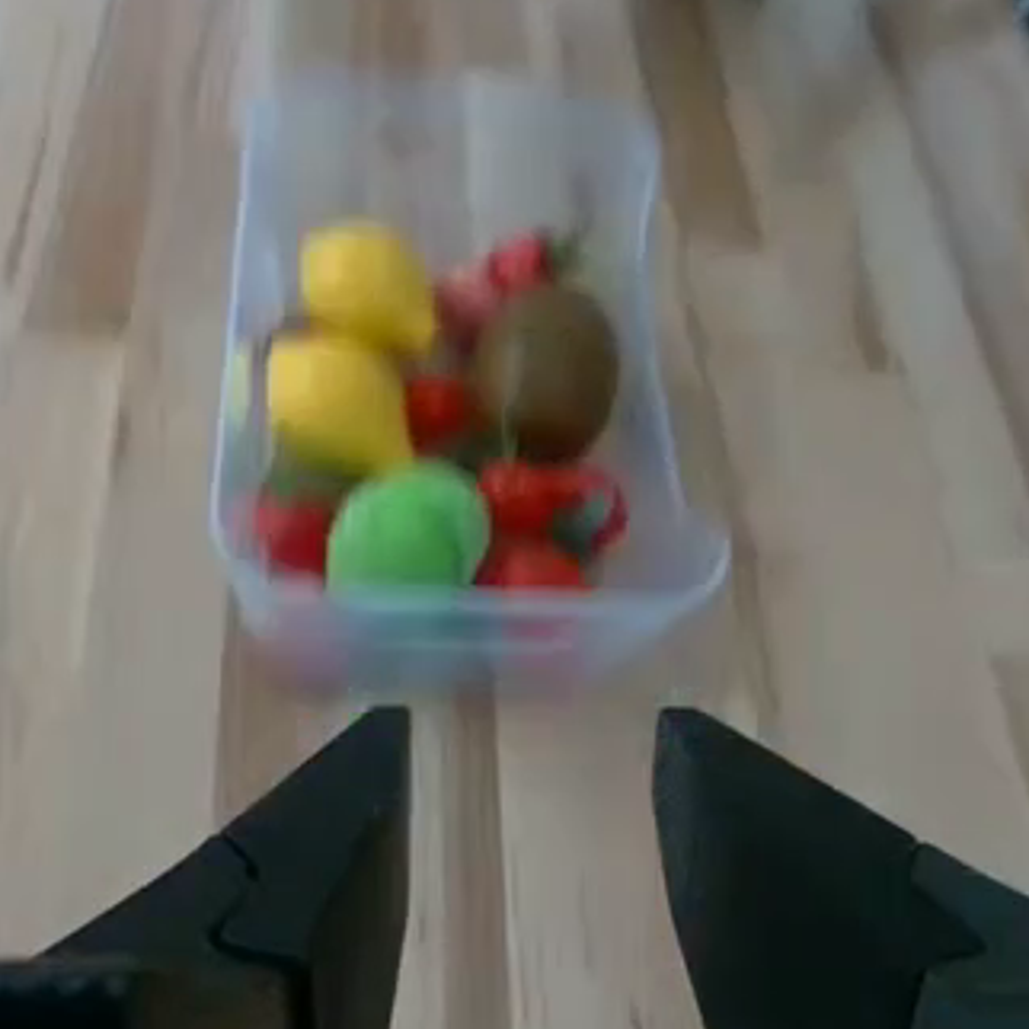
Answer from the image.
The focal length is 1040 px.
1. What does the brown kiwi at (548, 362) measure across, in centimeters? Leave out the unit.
5.0
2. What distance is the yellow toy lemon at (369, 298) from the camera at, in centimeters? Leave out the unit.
35.1
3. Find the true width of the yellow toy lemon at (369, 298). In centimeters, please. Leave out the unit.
4.4
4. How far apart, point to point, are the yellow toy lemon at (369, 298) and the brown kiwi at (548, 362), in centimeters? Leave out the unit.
6.6
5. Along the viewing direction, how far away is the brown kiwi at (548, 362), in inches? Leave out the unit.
13.3
